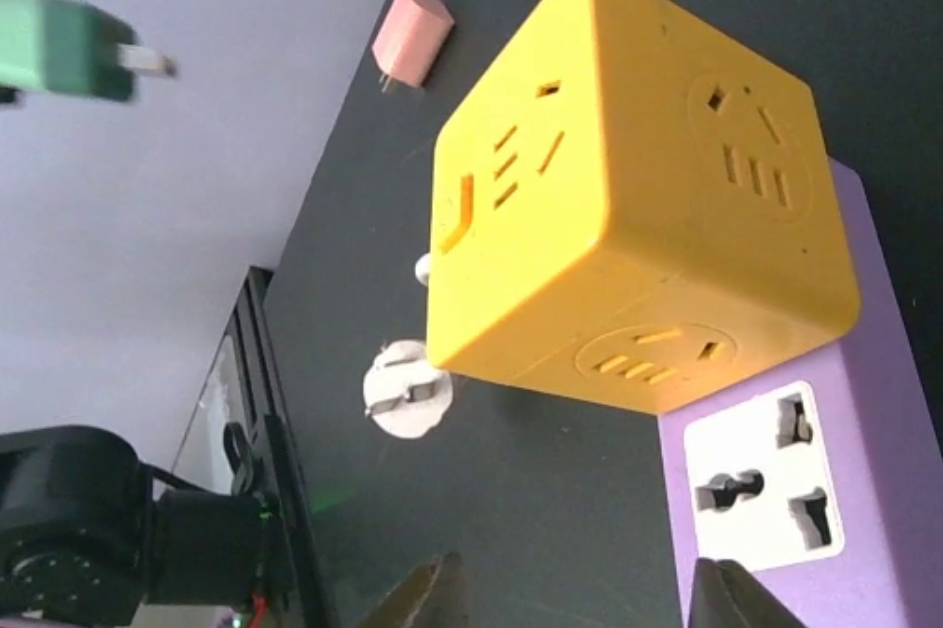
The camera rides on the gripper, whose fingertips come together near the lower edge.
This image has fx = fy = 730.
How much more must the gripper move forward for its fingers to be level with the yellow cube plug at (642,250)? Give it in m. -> 0.029 m
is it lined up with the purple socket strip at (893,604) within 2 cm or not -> no
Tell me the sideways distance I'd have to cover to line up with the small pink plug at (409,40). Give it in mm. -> left: 91 mm
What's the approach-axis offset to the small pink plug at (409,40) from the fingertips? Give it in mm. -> 360 mm
